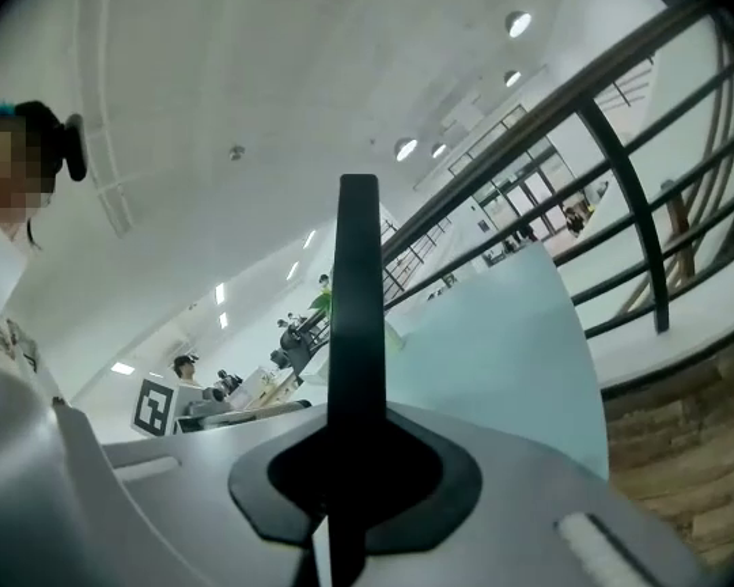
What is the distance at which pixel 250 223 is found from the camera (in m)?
2.47

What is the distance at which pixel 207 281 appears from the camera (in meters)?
2.28

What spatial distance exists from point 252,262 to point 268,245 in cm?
36.1

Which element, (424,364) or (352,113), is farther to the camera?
(352,113)

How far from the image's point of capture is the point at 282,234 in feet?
9.83

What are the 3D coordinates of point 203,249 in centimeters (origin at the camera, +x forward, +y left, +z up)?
(204.8, 194.7, 54.3)

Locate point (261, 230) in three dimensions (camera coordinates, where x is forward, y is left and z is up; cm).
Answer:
(265.4, 147.8, 90.0)

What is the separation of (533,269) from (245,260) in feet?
10.20

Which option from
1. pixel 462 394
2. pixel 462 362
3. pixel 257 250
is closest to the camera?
pixel 462 394

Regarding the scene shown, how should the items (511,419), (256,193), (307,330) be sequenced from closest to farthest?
(511,419)
(307,330)
(256,193)

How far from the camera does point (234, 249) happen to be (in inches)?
95.30

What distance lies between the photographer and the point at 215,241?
214.4 cm

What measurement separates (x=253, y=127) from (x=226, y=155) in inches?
18.19

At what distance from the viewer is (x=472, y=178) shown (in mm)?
526

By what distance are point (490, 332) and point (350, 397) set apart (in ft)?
1.15

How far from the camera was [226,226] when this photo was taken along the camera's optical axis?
7.158 ft

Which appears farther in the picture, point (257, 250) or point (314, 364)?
point (257, 250)

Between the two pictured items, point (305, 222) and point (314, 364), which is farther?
point (305, 222)

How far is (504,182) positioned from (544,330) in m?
6.86

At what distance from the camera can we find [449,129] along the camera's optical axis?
170.92 inches

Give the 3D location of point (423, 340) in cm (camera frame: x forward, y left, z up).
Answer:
(51.6, -14.7, -12.2)

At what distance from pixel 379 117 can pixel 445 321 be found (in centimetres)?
448.0

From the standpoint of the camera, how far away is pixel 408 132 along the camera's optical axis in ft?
13.71
